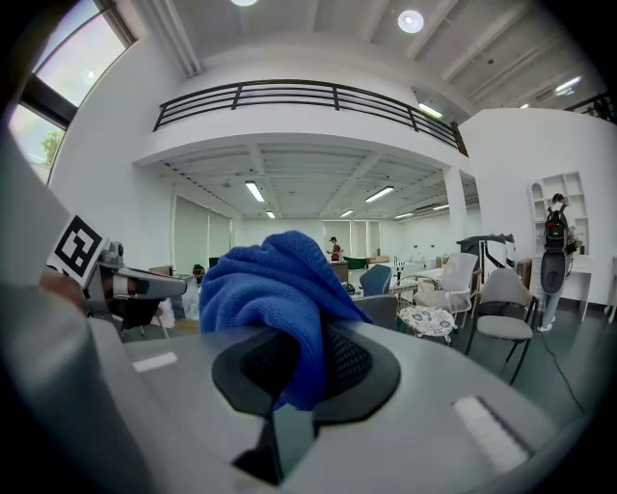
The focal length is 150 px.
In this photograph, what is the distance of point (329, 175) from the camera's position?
3.02 metres

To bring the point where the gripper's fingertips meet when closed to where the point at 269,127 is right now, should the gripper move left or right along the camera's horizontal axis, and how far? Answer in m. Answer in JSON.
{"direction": "left", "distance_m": 0.477}

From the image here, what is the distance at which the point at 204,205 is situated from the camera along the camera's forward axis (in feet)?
11.99

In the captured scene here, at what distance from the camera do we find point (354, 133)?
1538 mm

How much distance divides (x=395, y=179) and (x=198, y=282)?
18.474 feet

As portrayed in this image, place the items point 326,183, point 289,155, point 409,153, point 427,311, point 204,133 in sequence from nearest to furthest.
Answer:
1. point 427,311
2. point 204,133
3. point 409,153
4. point 289,155
5. point 326,183

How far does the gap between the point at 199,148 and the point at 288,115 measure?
48.81 inches

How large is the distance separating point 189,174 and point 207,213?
1.90 metres

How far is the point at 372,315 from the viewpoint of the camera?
23.06 inches

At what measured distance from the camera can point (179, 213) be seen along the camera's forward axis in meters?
2.87

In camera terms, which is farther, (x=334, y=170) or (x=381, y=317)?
(x=334, y=170)

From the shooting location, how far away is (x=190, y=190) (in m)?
2.93

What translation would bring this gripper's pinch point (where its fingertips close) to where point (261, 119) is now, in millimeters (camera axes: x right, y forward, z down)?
(-584, 1286, -1576)

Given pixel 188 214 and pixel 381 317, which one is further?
pixel 188 214

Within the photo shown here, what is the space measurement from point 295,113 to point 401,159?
2062 millimetres

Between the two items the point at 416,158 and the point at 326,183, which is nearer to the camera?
the point at 416,158

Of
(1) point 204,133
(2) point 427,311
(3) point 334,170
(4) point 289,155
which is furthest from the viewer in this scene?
(3) point 334,170

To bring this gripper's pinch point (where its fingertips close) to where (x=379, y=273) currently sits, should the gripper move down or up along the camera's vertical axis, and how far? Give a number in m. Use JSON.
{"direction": "down", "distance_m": 0.216}

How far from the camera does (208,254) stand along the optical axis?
4.15 m

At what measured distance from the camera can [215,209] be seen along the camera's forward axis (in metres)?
4.26

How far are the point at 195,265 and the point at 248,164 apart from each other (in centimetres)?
312.2

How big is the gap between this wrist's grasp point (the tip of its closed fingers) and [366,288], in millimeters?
1457

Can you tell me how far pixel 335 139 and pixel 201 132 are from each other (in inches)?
67.44

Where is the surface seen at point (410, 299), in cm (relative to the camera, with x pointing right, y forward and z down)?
(147.0, 183.9, 80.5)

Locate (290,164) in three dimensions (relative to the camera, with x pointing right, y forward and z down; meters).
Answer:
(-0.384, 2.588, -1.551)

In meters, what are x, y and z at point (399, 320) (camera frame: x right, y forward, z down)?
(0.647, 0.896, 0.551)

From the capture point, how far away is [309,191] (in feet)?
13.46
